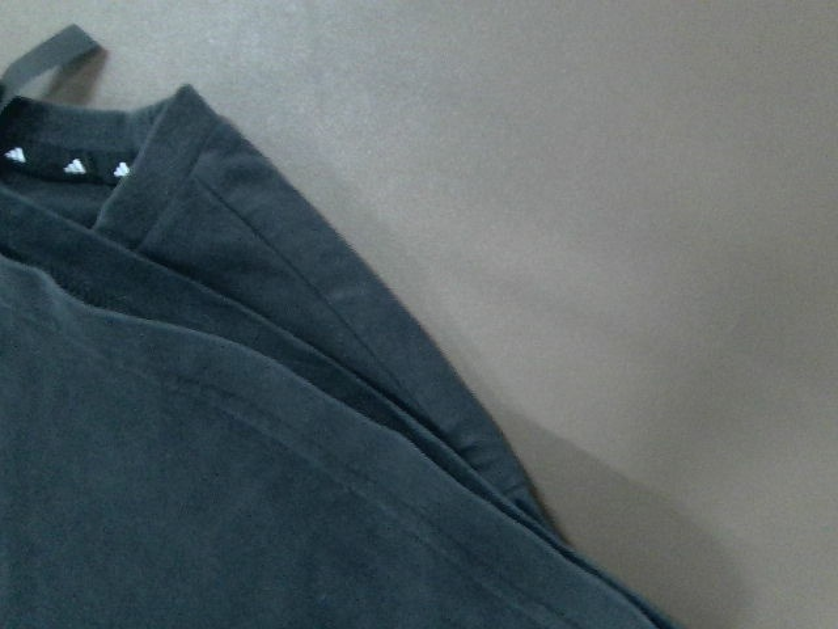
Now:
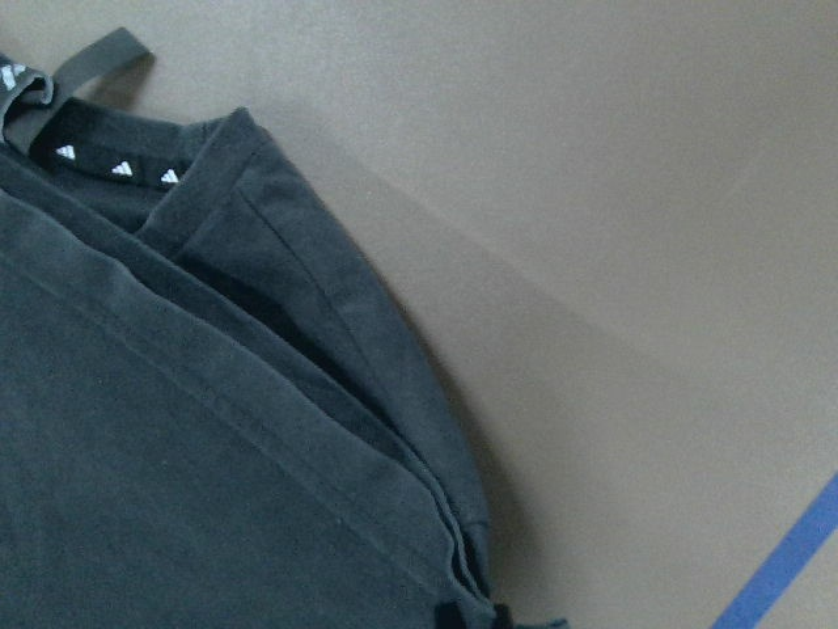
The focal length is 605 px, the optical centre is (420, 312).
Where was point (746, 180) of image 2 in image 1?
out of view
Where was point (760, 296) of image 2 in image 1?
out of view
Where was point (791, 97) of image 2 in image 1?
out of view
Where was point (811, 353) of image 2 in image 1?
out of view
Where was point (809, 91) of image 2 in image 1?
out of view
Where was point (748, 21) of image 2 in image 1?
out of view
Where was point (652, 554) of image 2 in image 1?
out of view
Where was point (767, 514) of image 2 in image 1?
out of view
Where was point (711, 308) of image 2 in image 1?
out of view
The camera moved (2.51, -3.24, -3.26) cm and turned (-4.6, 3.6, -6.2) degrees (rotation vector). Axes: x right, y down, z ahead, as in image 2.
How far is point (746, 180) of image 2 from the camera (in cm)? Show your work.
Same point in image 1: out of view, so can't triangulate
Depth ≈ 18.5 cm
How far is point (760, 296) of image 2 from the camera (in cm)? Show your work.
Same point in image 1: out of view, so can't triangulate
Depth ≈ 18.5 cm
